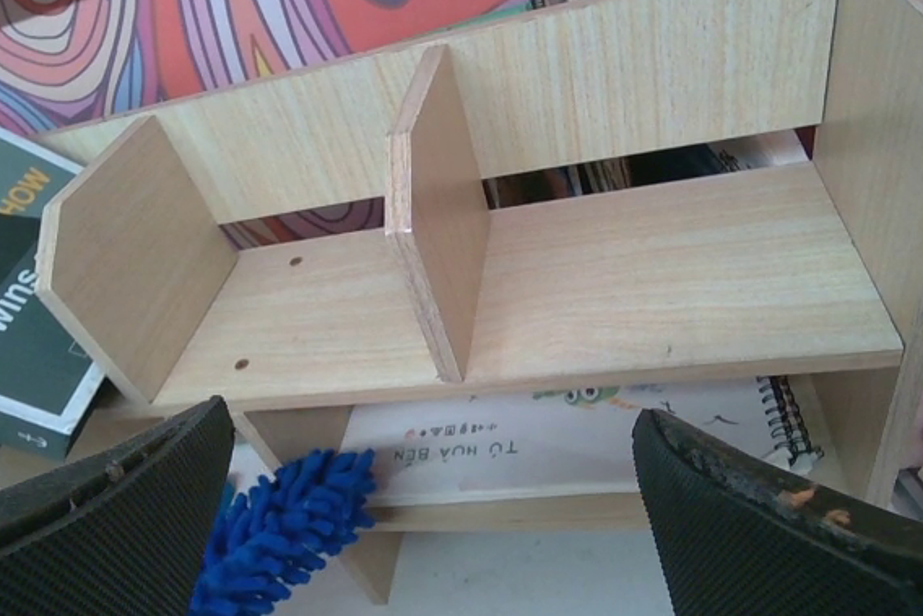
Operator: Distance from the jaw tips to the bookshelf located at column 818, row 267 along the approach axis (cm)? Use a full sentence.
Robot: The approach depth from the fingertips to the bookshelf located at column 818, row 267 is about 13.4 cm.
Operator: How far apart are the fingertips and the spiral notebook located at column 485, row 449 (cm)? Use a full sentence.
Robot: Measured at the fingertips, my distance to the spiral notebook located at column 485, row 449 is 27.2 cm.
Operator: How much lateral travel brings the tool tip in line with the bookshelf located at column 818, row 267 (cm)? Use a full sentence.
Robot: Centering the tool tip on the bookshelf located at column 818, row 267 calls for a sideways translation of 17.5 cm to the right.
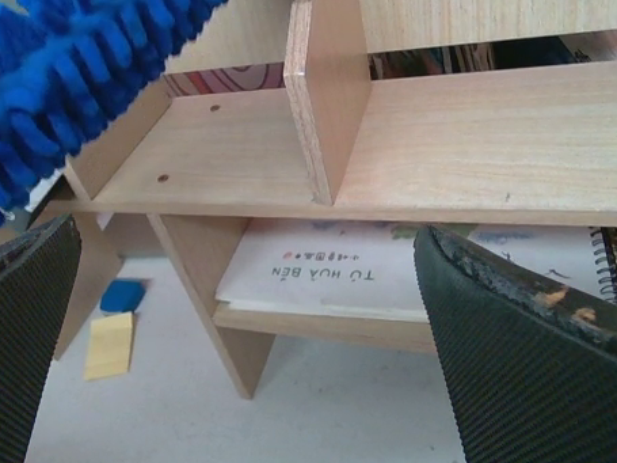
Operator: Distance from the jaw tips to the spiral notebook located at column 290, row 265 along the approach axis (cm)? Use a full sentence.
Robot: The approach depth from the fingertips to the spiral notebook located at column 290, row 265 is about 14.0 cm.
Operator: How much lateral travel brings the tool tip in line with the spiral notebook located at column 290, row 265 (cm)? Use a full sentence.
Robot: Centering the tool tip on the spiral notebook located at column 290, row 265 calls for a sideways translation of 3.2 cm to the right.
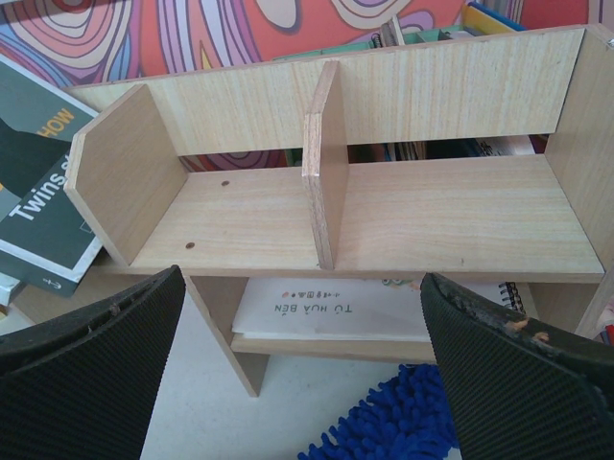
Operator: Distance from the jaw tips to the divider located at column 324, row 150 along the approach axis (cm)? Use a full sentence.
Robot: The approach depth from the fingertips to the divider located at column 324, row 150 is about 12.1 cm.
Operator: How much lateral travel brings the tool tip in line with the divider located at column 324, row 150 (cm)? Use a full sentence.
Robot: Centering the tool tip on the divider located at column 324, row 150 calls for a sideways translation of 1.3 cm to the right.
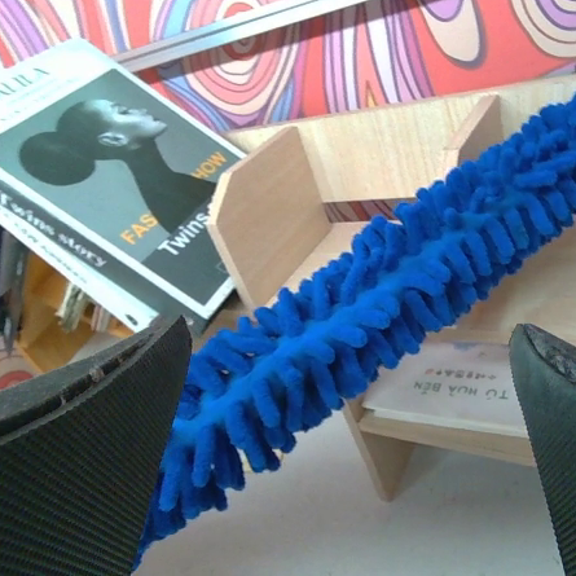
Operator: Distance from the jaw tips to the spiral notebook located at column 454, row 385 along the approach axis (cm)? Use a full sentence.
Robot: The approach depth from the fingertips to the spiral notebook located at column 454, row 385 is about 12.9 cm.
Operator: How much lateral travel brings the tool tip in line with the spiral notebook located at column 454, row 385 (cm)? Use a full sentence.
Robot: Centering the tool tip on the spiral notebook located at column 454, row 385 calls for a sideways translation of 8.8 cm to the right.
